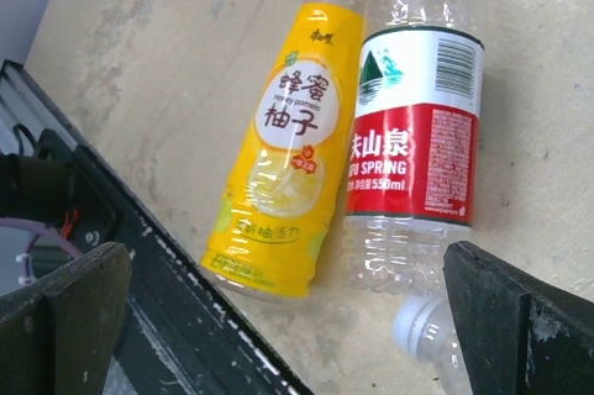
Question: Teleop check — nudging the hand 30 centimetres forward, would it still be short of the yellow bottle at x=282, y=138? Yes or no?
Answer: no

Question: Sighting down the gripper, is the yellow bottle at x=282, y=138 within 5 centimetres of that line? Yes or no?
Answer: no

